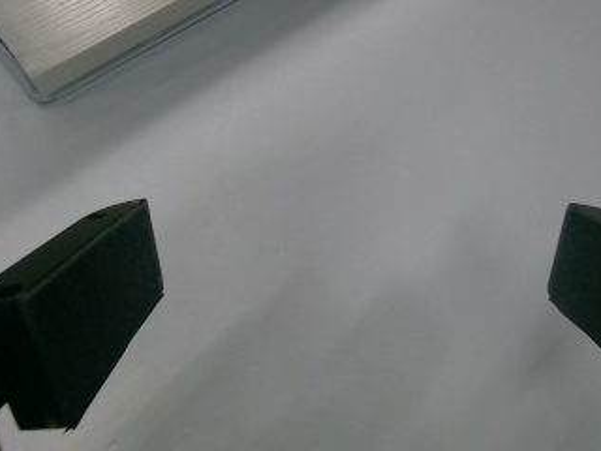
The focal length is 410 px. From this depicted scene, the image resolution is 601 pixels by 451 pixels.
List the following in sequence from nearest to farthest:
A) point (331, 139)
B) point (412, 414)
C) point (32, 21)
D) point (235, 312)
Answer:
point (412, 414) → point (235, 312) → point (331, 139) → point (32, 21)

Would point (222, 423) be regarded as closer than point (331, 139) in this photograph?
Yes

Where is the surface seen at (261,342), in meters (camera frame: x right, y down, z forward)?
(-0.012, 0.036, 0.126)

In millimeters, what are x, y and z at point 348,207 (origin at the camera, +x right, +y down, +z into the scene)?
(17, -6, 145)

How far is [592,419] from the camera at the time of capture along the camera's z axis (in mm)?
104

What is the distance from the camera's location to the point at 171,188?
0.518ft

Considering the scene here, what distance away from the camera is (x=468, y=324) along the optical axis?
0.396 ft

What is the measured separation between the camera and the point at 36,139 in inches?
7.05

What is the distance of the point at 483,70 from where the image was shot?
17.0 cm

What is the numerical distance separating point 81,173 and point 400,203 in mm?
125

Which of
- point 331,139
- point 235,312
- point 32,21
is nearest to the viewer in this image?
point 235,312

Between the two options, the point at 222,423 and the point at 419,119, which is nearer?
the point at 222,423

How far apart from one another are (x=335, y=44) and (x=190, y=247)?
0.376 ft

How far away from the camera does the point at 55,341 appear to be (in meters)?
0.063

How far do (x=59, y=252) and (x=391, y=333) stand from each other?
0.090m

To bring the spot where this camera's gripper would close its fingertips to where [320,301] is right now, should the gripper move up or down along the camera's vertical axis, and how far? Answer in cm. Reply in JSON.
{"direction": "down", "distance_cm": 2.2}

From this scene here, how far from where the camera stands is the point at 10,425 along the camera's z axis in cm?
10.5

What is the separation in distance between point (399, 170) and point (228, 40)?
4.26 inches

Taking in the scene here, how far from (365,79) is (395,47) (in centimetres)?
2.4

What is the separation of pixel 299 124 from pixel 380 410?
0.110 meters

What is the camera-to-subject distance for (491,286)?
0.411 feet

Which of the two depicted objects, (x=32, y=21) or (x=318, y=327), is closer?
(x=318, y=327)

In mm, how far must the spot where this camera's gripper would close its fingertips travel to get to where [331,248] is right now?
29

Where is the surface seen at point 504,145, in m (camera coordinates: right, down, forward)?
(0.078, -0.031, 0.151)

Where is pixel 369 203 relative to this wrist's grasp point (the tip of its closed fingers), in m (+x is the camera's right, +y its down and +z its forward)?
(0.007, -0.010, 0.034)

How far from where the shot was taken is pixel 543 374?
0.111 metres

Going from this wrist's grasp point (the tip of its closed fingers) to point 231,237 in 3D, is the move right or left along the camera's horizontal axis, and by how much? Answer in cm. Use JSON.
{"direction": "left", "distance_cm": 4.1}
